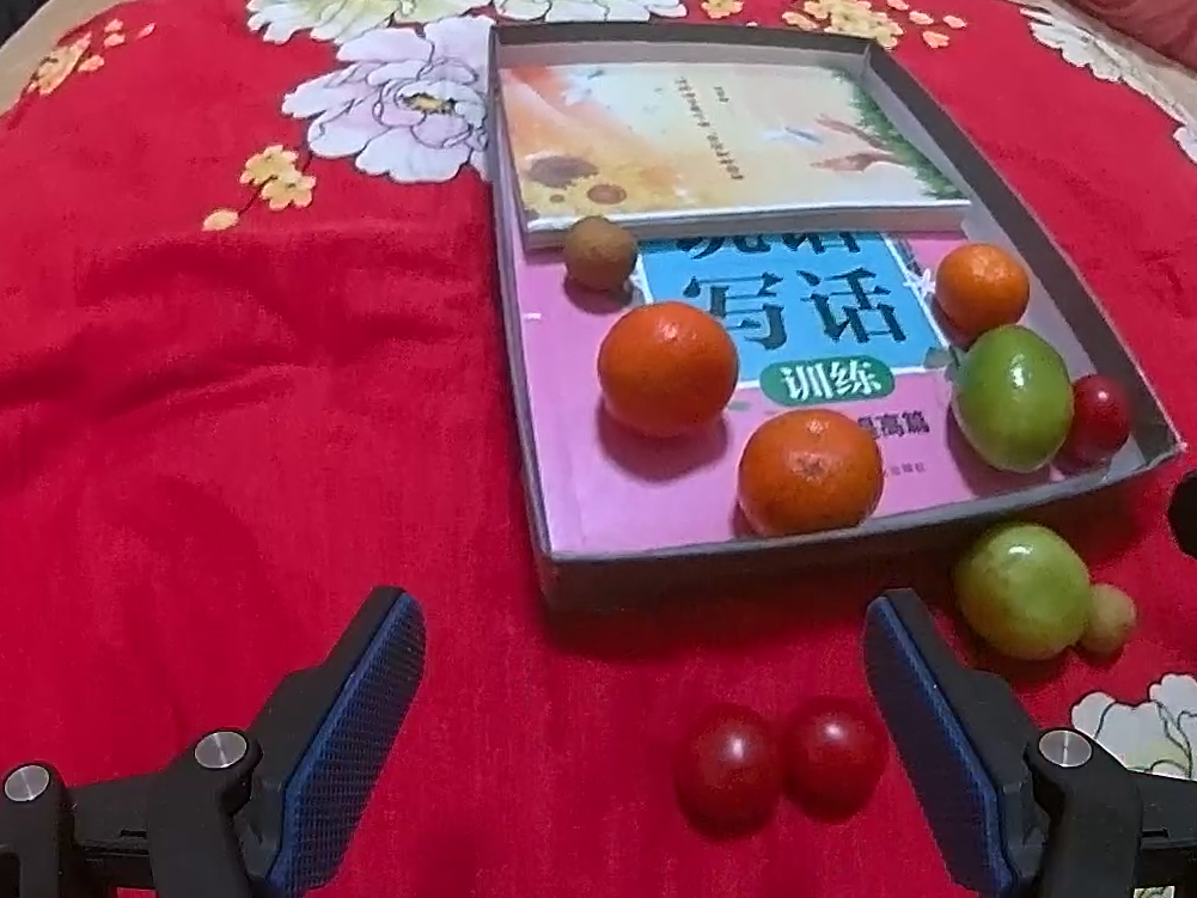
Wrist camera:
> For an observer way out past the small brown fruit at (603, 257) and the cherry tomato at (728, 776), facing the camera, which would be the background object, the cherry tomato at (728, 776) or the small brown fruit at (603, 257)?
The cherry tomato.
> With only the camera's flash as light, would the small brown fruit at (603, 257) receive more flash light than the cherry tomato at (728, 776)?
No.
